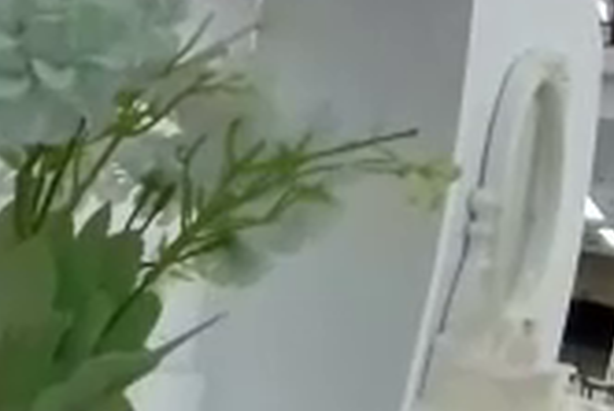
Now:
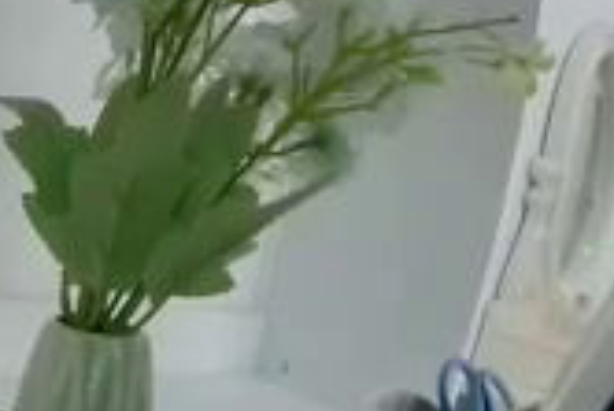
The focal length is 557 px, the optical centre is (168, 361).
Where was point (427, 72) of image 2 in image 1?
[321, 191]
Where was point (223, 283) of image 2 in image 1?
[123, 408]
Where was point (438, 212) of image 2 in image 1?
[371, 269]
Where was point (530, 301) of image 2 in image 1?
[478, 332]
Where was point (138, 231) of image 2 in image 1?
[17, 382]
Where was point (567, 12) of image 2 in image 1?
[499, 51]
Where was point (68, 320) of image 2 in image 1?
out of view
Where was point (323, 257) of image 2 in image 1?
[260, 314]
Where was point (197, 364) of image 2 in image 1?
out of view
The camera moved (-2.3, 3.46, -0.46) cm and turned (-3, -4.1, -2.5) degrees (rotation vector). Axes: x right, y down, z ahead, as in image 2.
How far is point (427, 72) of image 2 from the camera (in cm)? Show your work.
Match in image 1: (321, 191)
Lens distortion: too large to triangulate
Estimated depth ≈ 15.4 cm
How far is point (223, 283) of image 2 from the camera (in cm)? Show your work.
Match in image 1: (123, 408)
Lens distortion: small
Without the rotation = (123, 408) rotated by (3, 4.1, 2.5) degrees = (162, 377)
Parallax in y = 377 - 283 = 94 px
Pixels from centre = 377 - 361 = 16 px
Depth = (focal length · move down - pixels from centre · move ahead) / parallax = (557 · 3.46 - 16 · (-0.46)) / 94 = (1927.22 - (-7.36)) / 94 = 1934.58 / 94 = 20.6 cm
